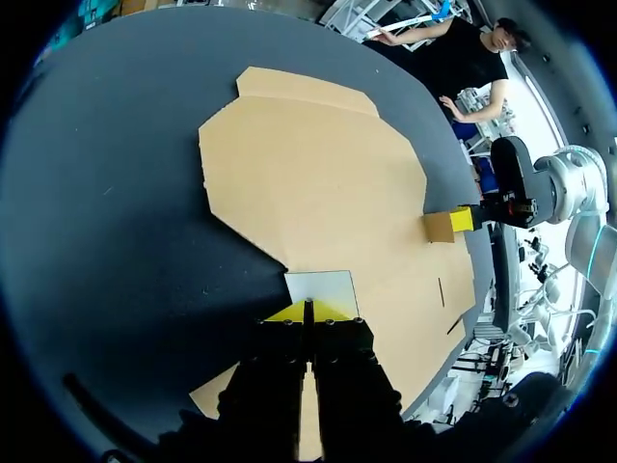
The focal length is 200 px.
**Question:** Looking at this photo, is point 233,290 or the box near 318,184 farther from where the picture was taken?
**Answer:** the box near 318,184

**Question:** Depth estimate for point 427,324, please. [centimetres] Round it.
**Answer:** about 19 cm

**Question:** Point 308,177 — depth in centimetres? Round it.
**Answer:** about 15 cm

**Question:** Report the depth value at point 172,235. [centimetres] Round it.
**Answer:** about 10 cm

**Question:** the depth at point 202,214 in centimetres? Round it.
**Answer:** about 11 cm

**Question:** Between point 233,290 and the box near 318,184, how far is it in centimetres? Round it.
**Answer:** about 10 cm

